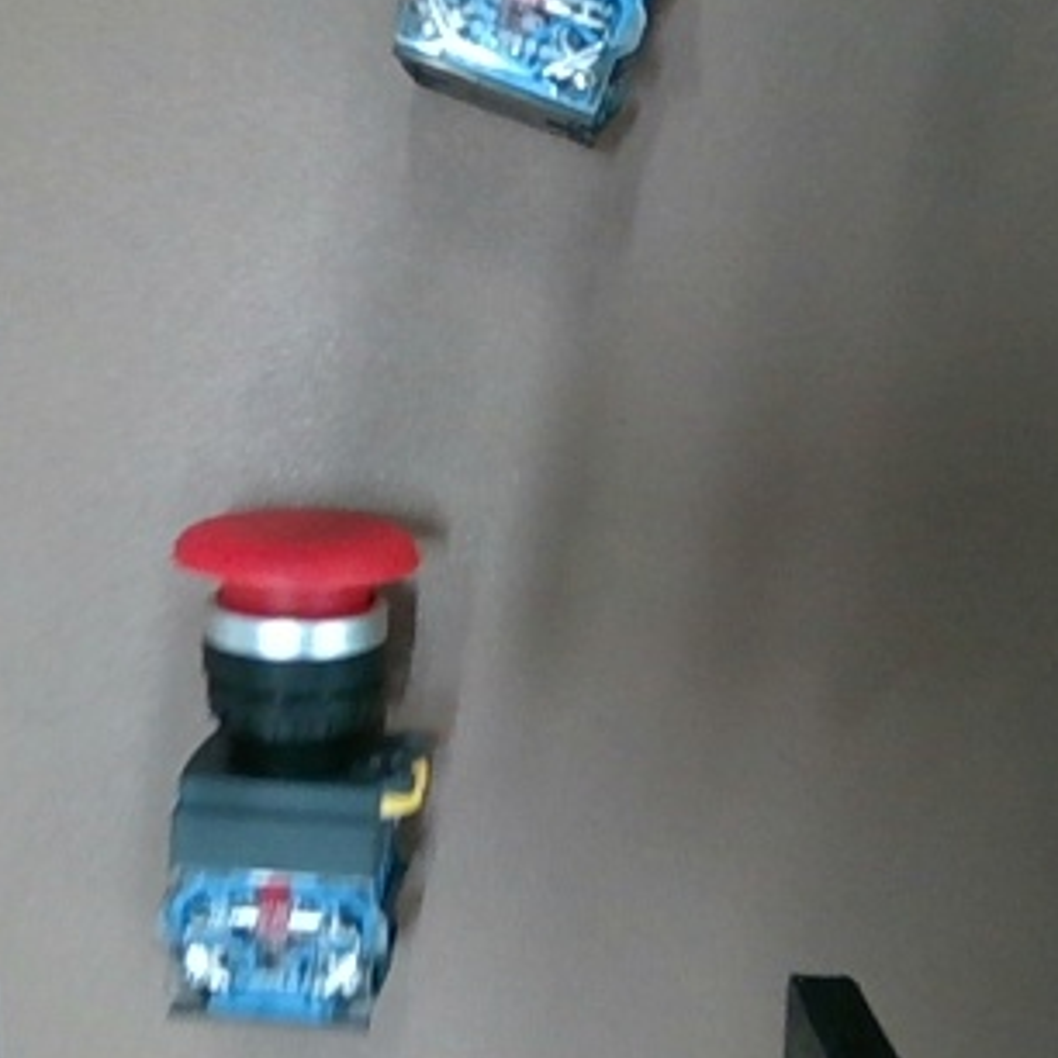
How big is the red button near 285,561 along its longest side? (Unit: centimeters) I'd put the red button near 285,561 at 4 centimeters.
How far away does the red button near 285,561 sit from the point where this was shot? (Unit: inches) Depth: 8 inches.
